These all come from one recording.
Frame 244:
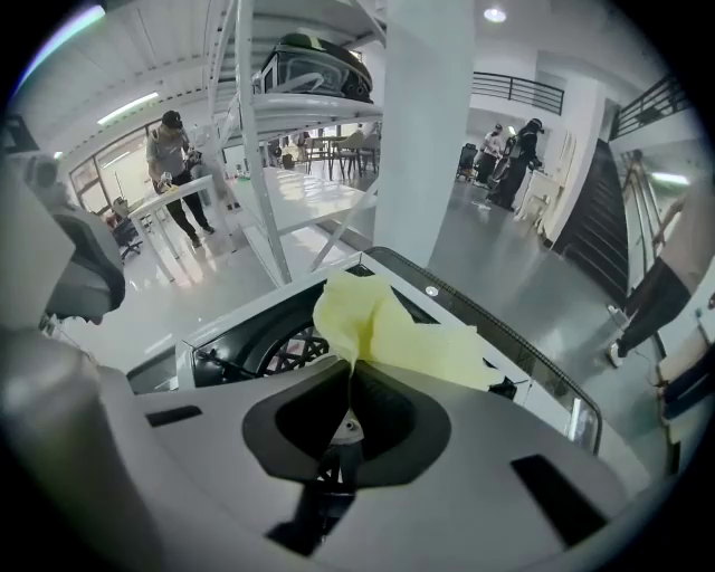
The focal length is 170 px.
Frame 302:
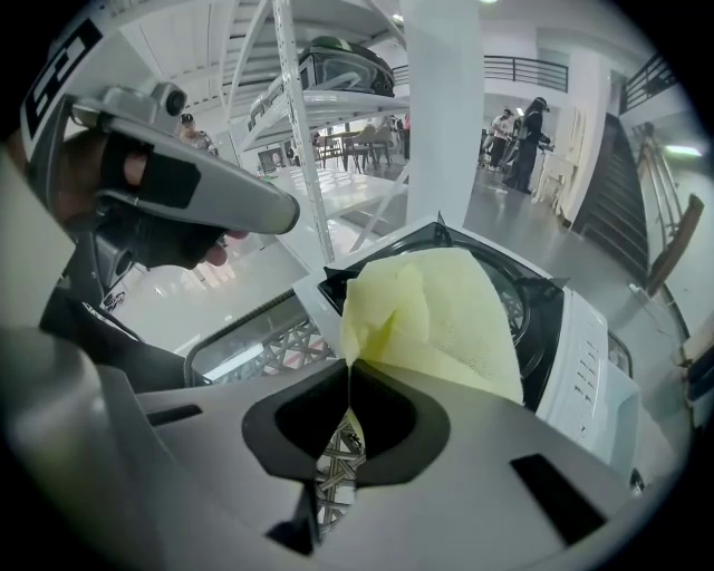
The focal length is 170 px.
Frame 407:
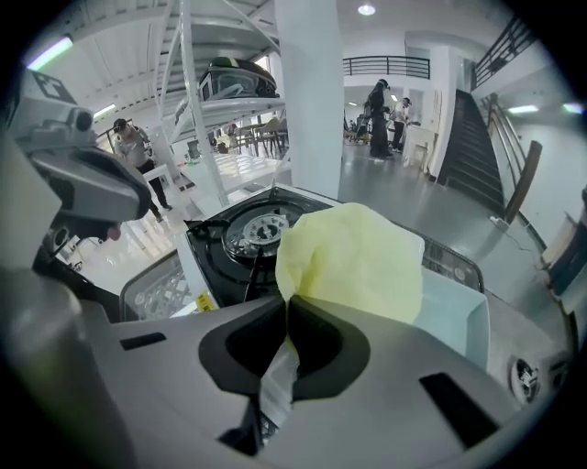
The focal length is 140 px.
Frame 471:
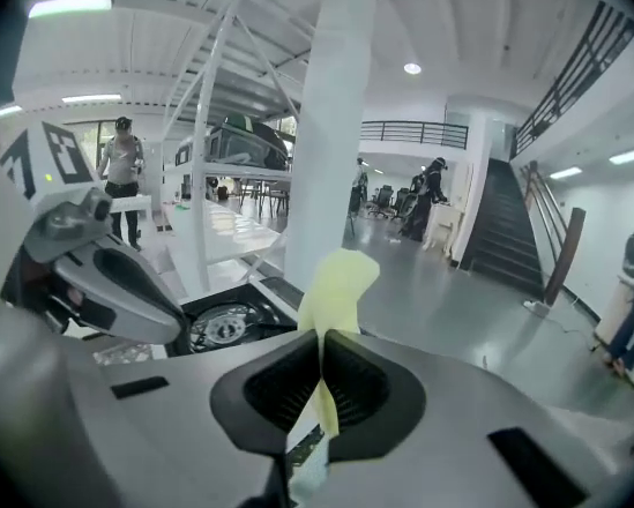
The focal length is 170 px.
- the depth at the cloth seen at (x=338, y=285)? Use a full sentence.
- The cloth seen at (x=338, y=285) is at a depth of 11.6 centimetres.
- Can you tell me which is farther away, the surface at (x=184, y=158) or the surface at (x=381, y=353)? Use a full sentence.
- Out of the surface at (x=184, y=158) and the surface at (x=381, y=353), the one further from the camera is the surface at (x=184, y=158).
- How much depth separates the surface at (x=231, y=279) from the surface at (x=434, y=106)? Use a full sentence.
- From the camera, the surface at (x=434, y=106) is more distant than the surface at (x=231, y=279) by 226.5 centimetres.
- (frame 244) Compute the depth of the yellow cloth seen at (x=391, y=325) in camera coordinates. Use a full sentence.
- The camera's distance to the yellow cloth seen at (x=391, y=325) comes out to 11.6 centimetres.
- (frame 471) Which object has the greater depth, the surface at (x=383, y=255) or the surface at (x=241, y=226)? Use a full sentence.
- Of the surface at (x=383, y=255) and the surface at (x=241, y=226), the camera is farther from the surface at (x=383, y=255).
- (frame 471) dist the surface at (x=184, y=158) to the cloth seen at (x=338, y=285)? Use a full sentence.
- The vector from the surface at (x=184, y=158) to the cloth seen at (x=338, y=285) has a length of 153.8 centimetres.
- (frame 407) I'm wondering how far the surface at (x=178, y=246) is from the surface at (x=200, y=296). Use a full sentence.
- In the real scene, the surface at (x=200, y=296) and the surface at (x=178, y=246) are separated by 11.6 centimetres, point to point.
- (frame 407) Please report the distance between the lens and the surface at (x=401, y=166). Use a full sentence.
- The surface at (x=401, y=166) lies at roughly 205.0 centimetres from the camera.
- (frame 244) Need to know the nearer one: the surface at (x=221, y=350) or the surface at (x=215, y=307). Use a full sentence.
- Comparing the surface at (x=221, y=350) and the surface at (x=215, y=307), the smaller distance from the camera belongs to the surface at (x=221, y=350).
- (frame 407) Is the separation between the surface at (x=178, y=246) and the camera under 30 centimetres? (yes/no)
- yes
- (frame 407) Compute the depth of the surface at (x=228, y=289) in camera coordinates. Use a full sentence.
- From where the picture was taken, the surface at (x=228, y=289) is about 13.2 centimetres away.
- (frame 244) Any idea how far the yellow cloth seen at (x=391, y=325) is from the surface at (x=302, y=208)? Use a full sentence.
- Measured point to point, the yellow cloth seen at (x=391, y=325) and the surface at (x=302, y=208) are 73.8 centimetres apart.
